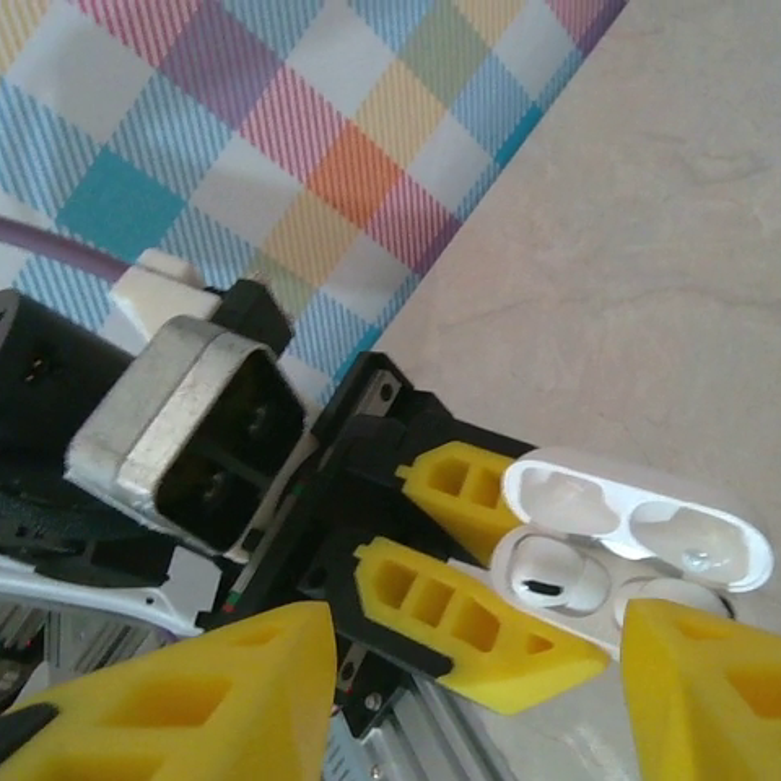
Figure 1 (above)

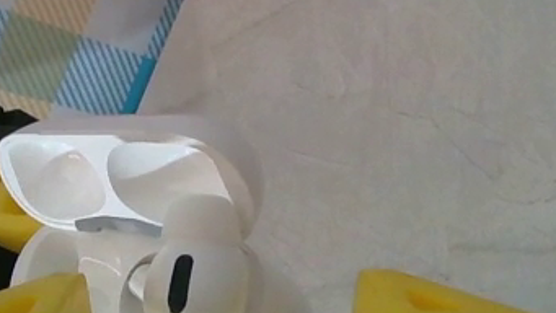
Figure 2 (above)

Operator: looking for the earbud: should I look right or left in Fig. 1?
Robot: right
